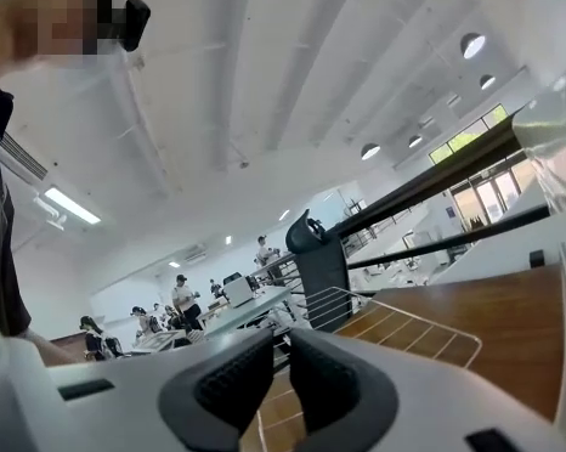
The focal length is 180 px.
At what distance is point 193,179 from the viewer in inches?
154.35

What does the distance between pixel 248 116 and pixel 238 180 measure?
1554 mm

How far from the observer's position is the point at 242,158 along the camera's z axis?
4.145m

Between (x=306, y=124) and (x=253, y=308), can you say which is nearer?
(x=253, y=308)

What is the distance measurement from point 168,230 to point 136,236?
2.375ft

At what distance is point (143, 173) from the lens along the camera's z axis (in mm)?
2829

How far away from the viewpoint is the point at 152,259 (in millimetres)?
3402

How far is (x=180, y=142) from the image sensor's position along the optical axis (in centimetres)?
285.8

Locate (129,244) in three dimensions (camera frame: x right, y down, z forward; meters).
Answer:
(-3.305, 0.362, 3.238)

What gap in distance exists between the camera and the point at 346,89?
11.405 feet

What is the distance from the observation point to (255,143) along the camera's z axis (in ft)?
13.296

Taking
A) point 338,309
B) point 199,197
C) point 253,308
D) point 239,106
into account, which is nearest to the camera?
point 338,309

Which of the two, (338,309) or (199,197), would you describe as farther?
(199,197)

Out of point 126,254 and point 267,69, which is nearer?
point 267,69

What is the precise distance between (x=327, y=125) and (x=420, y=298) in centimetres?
485.9

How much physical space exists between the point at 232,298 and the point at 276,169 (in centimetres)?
363.5

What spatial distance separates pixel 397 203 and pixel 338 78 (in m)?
3.986

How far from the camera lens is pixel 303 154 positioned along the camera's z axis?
4898 millimetres

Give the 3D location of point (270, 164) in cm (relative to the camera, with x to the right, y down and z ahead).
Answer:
(-32.6, -158.4, 460.9)

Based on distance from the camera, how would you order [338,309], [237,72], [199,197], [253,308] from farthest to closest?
[199,197]
[237,72]
[253,308]
[338,309]

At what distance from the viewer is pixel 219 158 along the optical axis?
3.824m

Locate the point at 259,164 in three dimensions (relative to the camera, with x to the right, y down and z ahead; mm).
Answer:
(-596, -1558, 4517)

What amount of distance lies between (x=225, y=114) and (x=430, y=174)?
3.298m
